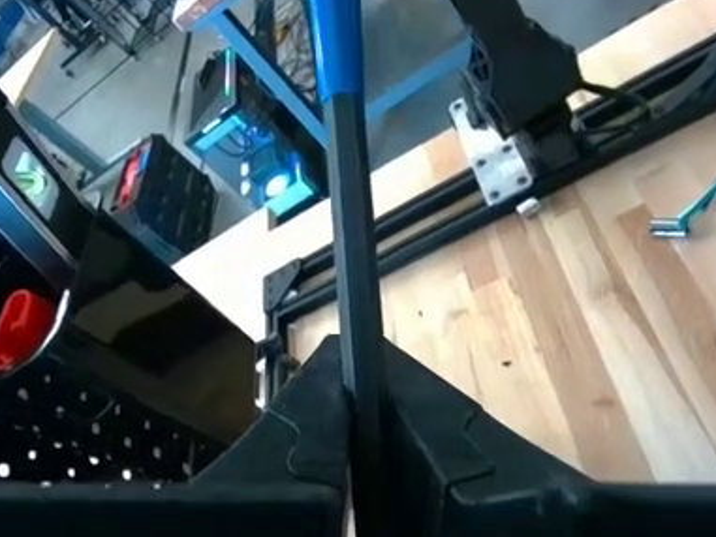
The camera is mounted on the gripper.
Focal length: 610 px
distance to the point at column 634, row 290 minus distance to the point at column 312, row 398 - 0.449 meters
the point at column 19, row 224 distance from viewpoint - 0.227 meters
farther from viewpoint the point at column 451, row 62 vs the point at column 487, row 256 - the point at column 451, row 62
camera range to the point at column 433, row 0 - 2.265 meters
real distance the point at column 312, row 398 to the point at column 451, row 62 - 1.990 meters
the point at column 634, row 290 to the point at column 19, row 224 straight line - 0.470 meters
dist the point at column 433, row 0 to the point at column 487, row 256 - 1.909 meters
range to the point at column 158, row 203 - 2.318 meters
